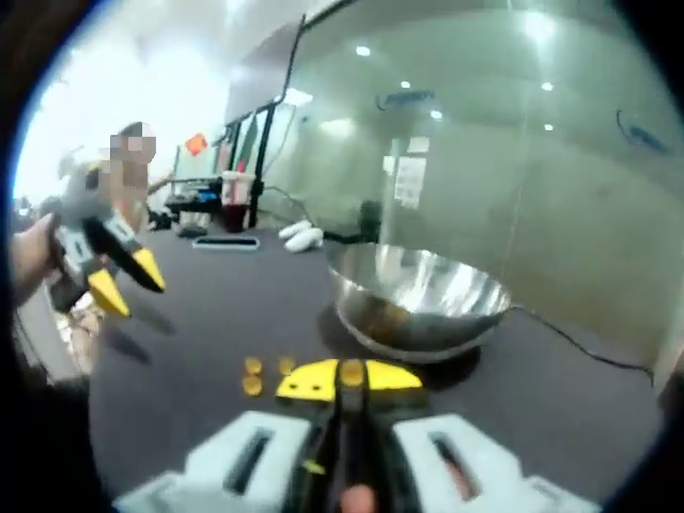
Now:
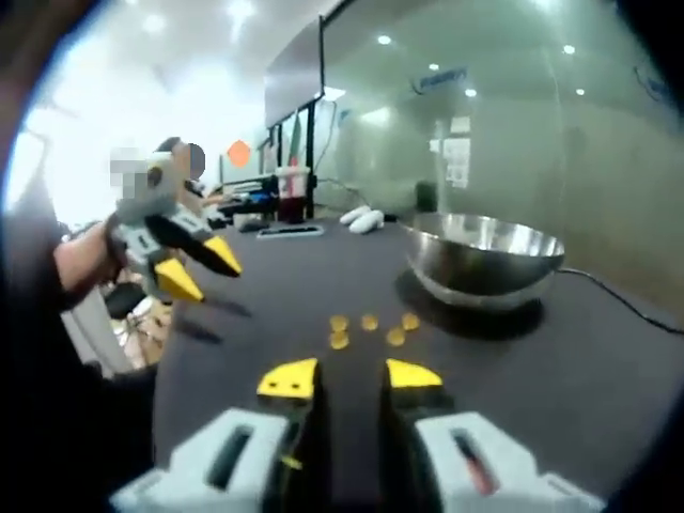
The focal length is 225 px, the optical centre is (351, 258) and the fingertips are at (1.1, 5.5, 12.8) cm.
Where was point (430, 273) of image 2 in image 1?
[351, 320]
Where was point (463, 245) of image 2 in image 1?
[386, 302]
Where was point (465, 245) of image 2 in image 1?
[392, 300]
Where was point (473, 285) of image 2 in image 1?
[397, 341]
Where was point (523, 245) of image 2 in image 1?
[463, 288]
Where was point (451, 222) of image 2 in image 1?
[386, 258]
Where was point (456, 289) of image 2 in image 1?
[379, 342]
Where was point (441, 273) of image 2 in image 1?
[363, 324]
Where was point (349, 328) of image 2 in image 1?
[262, 372]
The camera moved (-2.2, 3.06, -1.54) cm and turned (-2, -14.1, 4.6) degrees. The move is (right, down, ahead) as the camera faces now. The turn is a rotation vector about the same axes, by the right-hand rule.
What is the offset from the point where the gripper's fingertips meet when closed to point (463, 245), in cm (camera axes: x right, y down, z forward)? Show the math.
Same point in image 1: (386, 302)
Lens distortion: small
Corrected for the turn = (386, 302) rotated by (2, 14.1, -4.6) degrees = (449, 291)
Parallax in y = 291 - 245 = 46 px
Pixels from centre = 291 - 258 = 33 px
Depth = (focal length * move down - pixels from centre * move ahead) / parallax = (225 * 3.06 - 33 * (-1.54)) / 46 = (688.5 - (-50.82)) / 46 = 739.32 / 46 = 16.1 cm
Right of the camera: about 8.8 cm
Down from the camera: about -1.1 cm
Offset = (right, down, depth) - fingertips = (8.8, -1.1, 16.1) - (1.1, 5.5, 12.8) = (7.7, -6.6, 3.3) cm
Between the fingers? no
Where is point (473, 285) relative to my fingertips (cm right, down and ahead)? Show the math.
Same point in image 1: (397, 341)
Lens distortion: significant, but it mostly cancels in the depth
Corrected for the turn = (397, 341) rotated by (2, 14.1, -4.6) degrees = (465, 333)
Parallax in y = 333 - 285 = 48 px
Pixels from centre = 333 - 258 = 75 px
Depth = (focal length * move down - pixels from centre * move ahead) / parallax = (225 * 3.06 - 75 * (-1.54)) / 48 = (688.5 - (-115.5)) / 48 = 804 / 48 = 16.8 cm
Right of the camera: about 10.3 cm
Down from the camera: about 2.3 cm
Offset = (right, down, depth) - fingertips = (10.3, 2.3, 16.8) - (1.1, 5.5, 12.8) = (9.2, -3.2, 4.0) cm
Between the fingers? no
